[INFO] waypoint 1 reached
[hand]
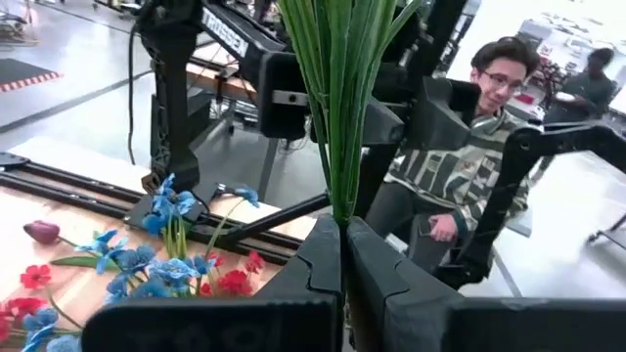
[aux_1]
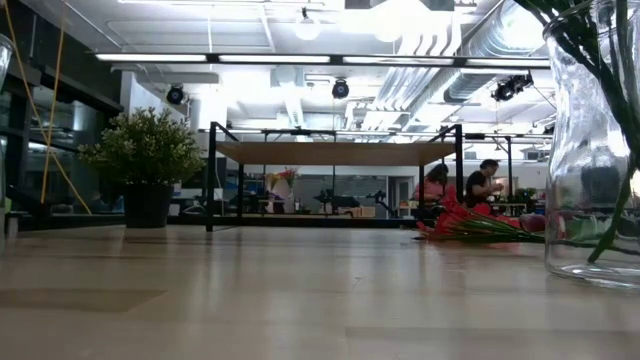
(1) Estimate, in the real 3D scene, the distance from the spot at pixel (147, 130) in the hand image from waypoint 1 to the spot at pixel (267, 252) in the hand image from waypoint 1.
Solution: around 2276 mm
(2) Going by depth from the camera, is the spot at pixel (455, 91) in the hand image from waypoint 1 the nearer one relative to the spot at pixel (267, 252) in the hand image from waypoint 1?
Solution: yep
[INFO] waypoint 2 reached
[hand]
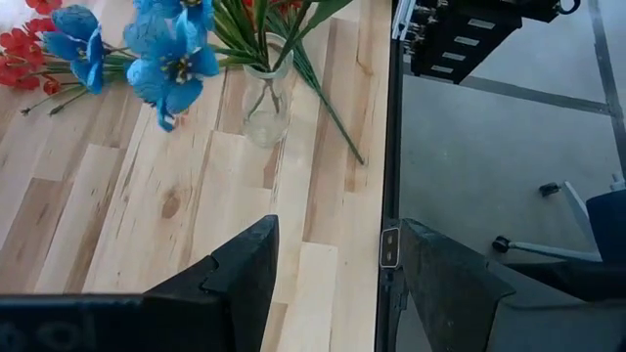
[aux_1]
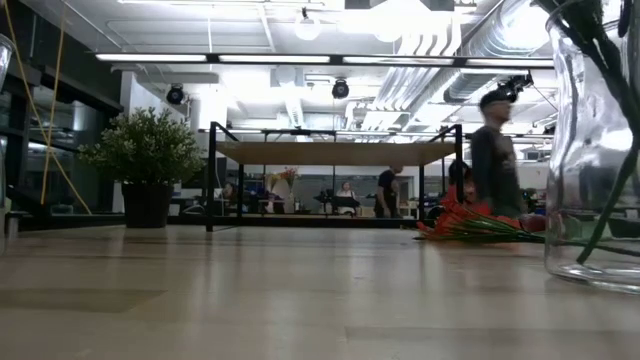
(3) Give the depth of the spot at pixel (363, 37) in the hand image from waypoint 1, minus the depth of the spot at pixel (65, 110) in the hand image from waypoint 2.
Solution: -279 mm
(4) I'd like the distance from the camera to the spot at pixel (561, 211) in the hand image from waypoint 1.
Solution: around 3645 mm
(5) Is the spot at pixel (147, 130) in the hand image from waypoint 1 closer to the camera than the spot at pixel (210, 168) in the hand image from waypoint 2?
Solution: nope
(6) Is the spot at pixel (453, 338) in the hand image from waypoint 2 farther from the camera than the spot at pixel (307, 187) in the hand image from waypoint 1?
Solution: nope
